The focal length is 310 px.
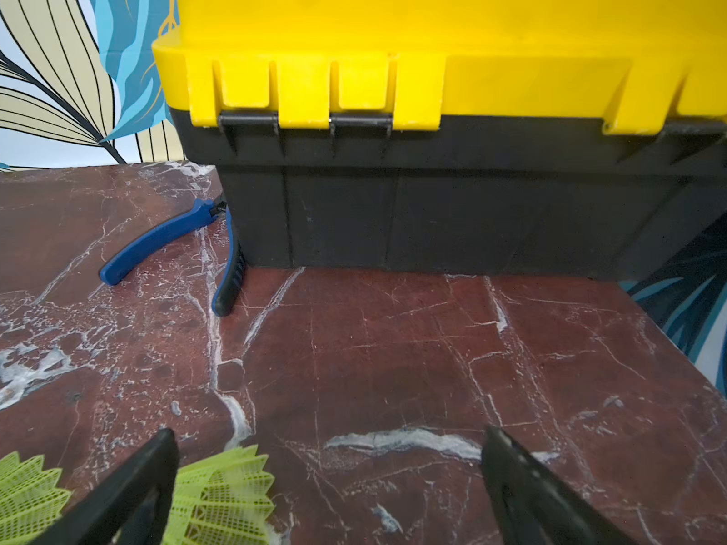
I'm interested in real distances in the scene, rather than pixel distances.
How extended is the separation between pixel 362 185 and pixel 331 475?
0.16 m

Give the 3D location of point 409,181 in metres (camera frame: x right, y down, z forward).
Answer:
(0.027, -0.052, 0.192)

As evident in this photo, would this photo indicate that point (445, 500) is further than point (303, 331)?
No

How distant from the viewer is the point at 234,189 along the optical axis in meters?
0.19

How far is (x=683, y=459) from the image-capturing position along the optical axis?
0.642ft

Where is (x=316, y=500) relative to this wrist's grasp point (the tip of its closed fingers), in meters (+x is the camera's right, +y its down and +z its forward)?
(-0.014, 0.061, 0.064)

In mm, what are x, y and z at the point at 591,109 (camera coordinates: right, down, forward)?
(106, -72, 157)

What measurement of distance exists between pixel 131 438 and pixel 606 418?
284mm

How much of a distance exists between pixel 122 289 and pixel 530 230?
0.32 meters

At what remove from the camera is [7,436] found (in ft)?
0.52

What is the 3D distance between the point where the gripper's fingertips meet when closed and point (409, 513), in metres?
0.10

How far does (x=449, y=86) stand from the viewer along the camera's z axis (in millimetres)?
146

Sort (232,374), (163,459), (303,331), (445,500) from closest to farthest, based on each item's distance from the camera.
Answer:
(163,459), (445,500), (232,374), (303,331)

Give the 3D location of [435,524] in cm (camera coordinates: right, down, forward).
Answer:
(3.5, 11.8, 16.0)

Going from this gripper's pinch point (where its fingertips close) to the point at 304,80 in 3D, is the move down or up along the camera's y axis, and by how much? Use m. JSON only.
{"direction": "up", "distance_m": 0.132}

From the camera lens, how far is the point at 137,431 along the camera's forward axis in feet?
0.55

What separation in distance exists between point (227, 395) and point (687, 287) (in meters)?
0.37

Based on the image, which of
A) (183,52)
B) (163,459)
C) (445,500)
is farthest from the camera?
(445,500)

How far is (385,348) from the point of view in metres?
0.22

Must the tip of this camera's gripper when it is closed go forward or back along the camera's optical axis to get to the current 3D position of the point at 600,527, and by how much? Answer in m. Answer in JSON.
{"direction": "back", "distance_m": 0.029}

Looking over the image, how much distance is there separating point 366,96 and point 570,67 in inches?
3.59

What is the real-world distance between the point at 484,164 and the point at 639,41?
0.238 ft

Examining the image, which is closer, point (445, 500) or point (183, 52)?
point (183, 52)

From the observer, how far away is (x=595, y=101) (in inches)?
6.13

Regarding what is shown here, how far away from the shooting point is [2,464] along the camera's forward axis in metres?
0.12

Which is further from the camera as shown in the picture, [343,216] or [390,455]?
[343,216]

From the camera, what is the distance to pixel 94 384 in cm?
18.2
